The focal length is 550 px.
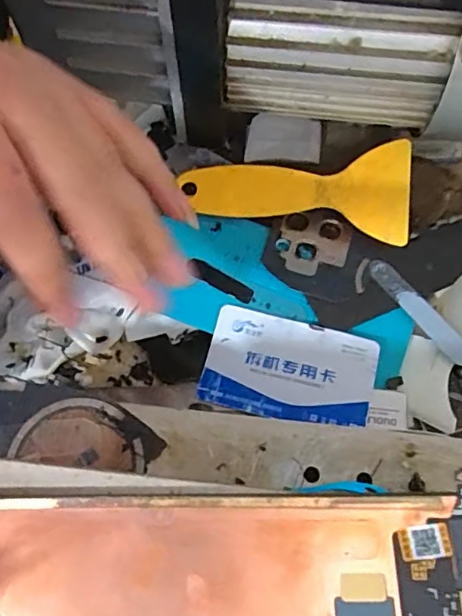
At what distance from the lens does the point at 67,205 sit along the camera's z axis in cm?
19.1

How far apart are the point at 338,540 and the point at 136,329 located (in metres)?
0.179

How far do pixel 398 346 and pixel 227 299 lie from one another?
0.096 m

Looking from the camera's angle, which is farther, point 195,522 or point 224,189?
point 224,189

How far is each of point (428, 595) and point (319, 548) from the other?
30mm

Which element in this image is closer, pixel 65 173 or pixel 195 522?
pixel 195 522

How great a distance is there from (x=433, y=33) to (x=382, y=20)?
24 millimetres

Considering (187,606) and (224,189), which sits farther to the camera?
(224,189)

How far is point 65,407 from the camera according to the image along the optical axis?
8.52 inches

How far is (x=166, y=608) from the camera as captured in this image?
145 mm

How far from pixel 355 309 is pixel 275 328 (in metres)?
0.045

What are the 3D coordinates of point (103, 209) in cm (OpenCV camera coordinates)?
(-4.7, -3.6, 19.7)

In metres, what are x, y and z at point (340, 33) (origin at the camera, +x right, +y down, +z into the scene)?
(0.051, -0.127, 0.253)

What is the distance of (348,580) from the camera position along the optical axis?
14.6cm

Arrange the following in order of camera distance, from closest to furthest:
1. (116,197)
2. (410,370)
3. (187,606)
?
(187,606) → (116,197) → (410,370)

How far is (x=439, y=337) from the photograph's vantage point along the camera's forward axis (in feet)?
0.970

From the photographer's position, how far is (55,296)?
0.647 feet

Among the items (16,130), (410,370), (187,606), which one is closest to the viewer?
(187,606)

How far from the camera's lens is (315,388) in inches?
10.97

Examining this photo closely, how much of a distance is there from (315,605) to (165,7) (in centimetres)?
23.6

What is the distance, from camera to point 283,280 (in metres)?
0.301

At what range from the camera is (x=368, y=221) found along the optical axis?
0.300 m

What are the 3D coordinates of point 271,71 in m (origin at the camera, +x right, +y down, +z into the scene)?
(0.020, -0.117, 0.268)
